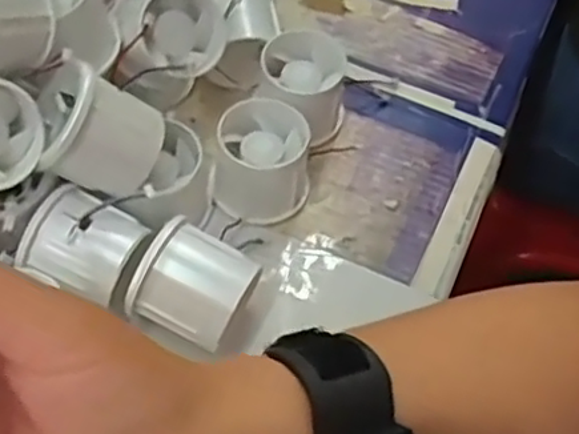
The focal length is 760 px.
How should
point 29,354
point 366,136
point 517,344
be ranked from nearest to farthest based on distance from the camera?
point 29,354 → point 517,344 → point 366,136

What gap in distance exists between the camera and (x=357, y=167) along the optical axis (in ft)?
1.546

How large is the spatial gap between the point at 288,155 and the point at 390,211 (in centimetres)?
7.3

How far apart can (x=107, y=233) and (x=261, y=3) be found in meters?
0.190

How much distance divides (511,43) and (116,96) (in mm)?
302

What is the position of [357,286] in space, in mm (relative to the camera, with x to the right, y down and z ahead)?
(38, 39, 431)

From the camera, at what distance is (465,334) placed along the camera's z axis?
0.319 meters

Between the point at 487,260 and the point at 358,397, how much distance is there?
2.266 ft

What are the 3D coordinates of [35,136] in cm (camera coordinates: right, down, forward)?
(-12.0, -3.8, 36.3)

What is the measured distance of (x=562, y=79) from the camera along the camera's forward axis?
0.667 m

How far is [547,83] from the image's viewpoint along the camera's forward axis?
26.57 inches

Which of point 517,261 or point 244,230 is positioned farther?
point 517,261

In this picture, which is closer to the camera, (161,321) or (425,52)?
(161,321)

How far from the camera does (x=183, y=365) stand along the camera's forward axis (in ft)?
0.817

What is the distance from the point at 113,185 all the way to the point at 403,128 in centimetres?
19.7

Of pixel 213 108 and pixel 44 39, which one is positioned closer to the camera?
pixel 44 39

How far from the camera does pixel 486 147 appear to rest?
0.491 meters

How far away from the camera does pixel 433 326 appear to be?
321mm

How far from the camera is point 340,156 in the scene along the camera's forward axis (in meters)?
0.472

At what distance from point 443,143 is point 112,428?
12.86 inches

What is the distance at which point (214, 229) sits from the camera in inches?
17.54

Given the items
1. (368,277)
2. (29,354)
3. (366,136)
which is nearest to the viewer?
(29,354)

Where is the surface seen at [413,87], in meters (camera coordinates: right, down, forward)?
(0.083, -0.087, 0.511)
